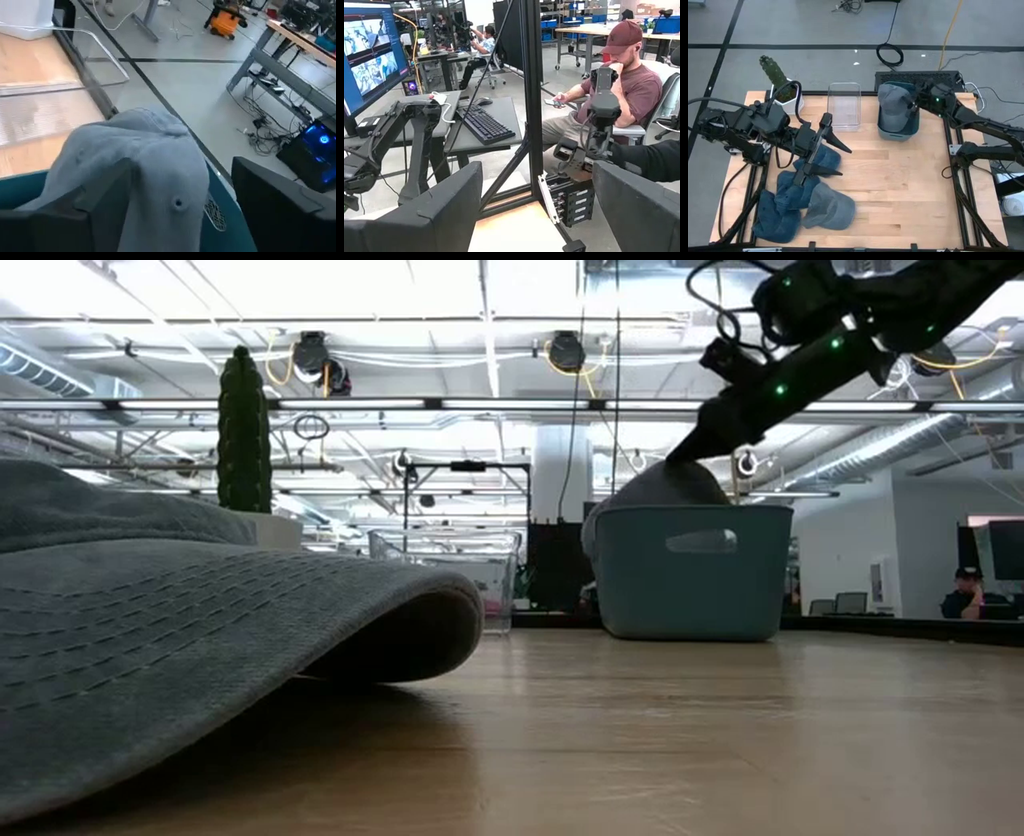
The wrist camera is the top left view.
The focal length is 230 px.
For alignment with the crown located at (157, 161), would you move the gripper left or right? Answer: Left
